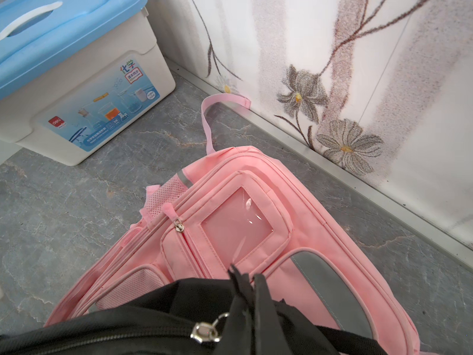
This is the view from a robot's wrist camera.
Question: Depth to the pink backpack near (233,211), please.
(1) 41 centimetres (2) 26 centimetres
Answer: (2)

Question: Determine the physical width of the sticker near (85,119).
(1) 7 centimetres (2) 10 centimetres (3) 4 centimetres
Answer: (2)

Question: Please report the distance between the lens and the sticker near (85,119).
(1) 37 centimetres (2) 64 centimetres (3) 111 centimetres
Answer: (1)

Question: What is the true 3D distance from the pink backpack near (233,211) to the sticker near (85,119)?
(1) 33 centimetres (2) 8 centimetres (3) 16 centimetres
Answer: (1)

